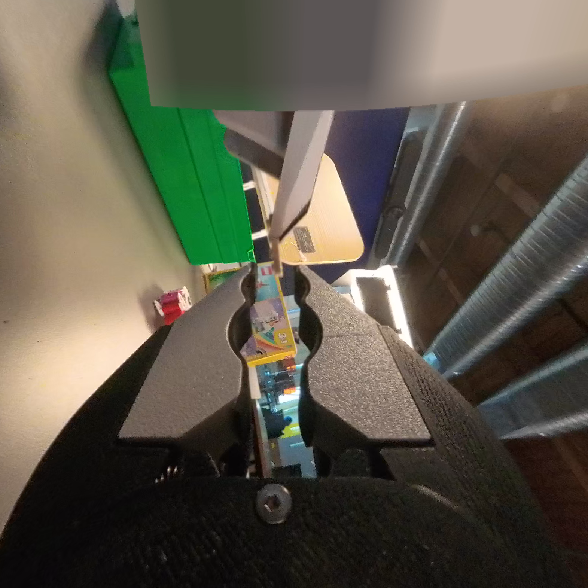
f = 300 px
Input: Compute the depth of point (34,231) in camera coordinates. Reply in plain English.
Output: Its depth is about 12.6 cm.
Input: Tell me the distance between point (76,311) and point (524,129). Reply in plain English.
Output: I'd say 329.3 cm.
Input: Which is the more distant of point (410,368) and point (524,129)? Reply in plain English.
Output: Point (524,129), it's more distant.
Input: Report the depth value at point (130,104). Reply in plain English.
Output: Point (130,104) sits about 27.9 cm away.
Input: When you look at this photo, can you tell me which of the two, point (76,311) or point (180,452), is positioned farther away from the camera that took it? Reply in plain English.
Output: It's point (76,311).
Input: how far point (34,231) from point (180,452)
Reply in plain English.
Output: Just about 12.7 cm.
